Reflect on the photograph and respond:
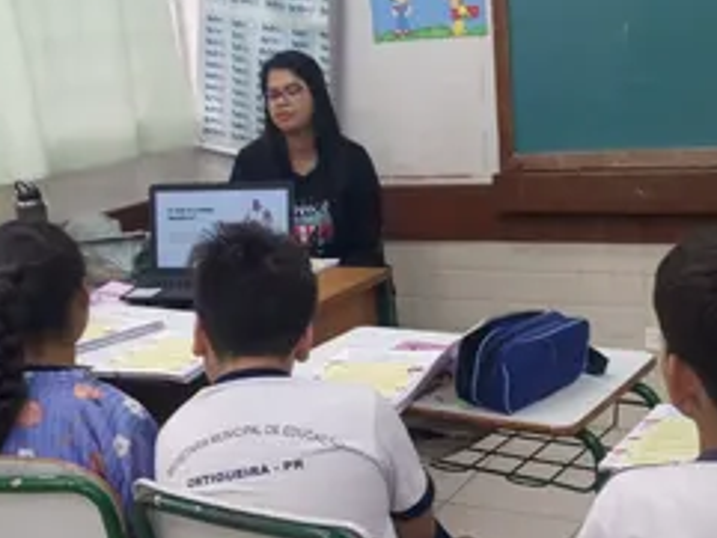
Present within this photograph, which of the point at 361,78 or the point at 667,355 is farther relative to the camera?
the point at 361,78

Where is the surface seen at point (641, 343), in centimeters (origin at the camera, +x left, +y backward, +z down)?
(-85, -374, 23)

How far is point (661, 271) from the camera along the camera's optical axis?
1355mm

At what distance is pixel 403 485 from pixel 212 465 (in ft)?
0.85

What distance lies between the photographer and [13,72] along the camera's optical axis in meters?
3.66

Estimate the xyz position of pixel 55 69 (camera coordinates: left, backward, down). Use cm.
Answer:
(92, -383, -60)

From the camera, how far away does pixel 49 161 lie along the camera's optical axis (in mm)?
3822

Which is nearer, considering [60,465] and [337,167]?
[60,465]

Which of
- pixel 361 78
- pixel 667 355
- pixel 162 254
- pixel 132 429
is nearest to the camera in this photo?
pixel 667 355

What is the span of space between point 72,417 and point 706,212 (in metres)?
2.22

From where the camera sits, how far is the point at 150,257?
3.50 m

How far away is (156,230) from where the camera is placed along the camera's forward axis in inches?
136

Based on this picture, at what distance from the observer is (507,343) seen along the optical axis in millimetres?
2050

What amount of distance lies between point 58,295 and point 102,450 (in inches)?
10.2

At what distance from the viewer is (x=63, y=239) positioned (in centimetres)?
203

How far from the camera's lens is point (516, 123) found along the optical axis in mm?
3830

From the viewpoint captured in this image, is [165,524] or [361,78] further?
[361,78]

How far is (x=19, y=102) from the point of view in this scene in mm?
3686

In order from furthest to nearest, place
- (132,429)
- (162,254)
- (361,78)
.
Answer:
(361,78) → (162,254) → (132,429)

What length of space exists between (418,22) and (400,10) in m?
0.07

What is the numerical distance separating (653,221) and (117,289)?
1.55 metres

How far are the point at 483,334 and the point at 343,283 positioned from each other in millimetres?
1365

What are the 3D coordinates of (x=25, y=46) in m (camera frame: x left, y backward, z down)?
(0.98, -3.71, -0.65)
